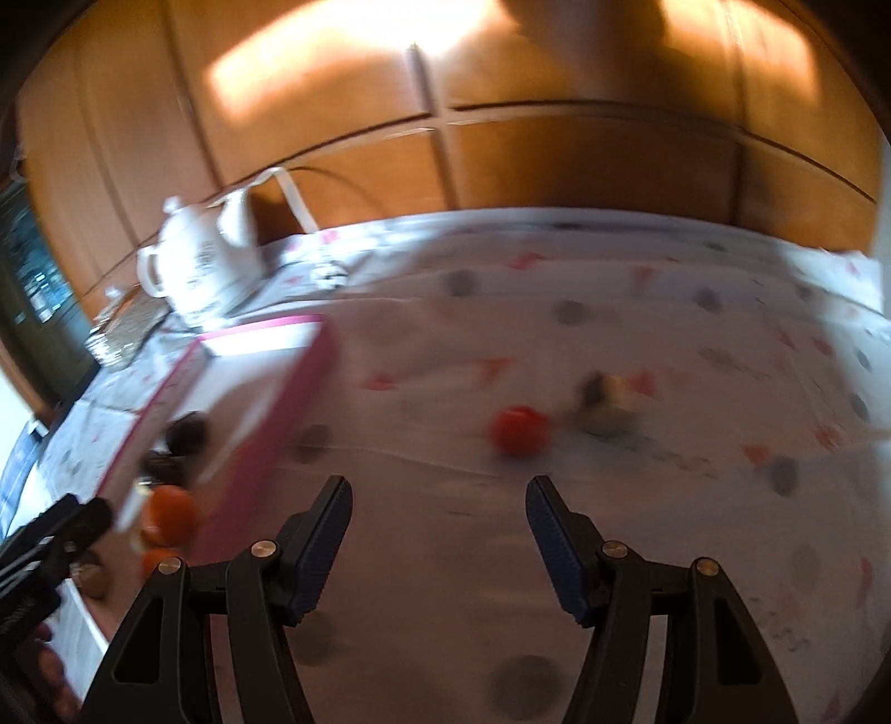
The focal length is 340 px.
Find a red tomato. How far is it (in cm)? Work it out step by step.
Position in the image: (521, 431)
Edges: (519, 406), (519, 456)
Apparent size = 456 - 406 = 50 px
True size ~ 2.6 cm
Depth = focal length * true size / apparent size = 340 * 2.6 / 50 = 17.7 cm
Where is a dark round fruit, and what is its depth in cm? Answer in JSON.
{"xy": [187, 436], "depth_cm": 20.6}
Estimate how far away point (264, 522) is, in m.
0.173
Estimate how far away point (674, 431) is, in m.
0.167
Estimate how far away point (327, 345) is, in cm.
26.1
